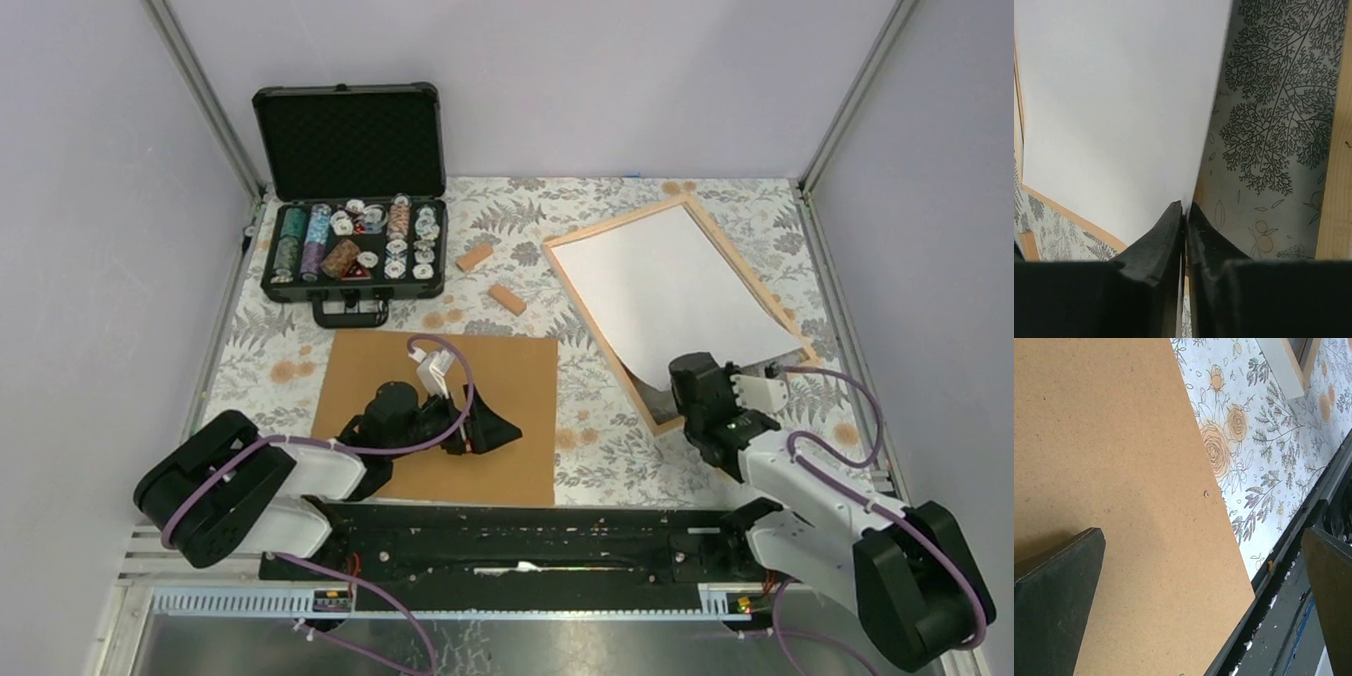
- L/R of the brown backing board at (x=1029, y=413) w.r.t. gripper: left
- remaining fingertip advance to the brown backing board at (x=1029, y=413) (cm): 3
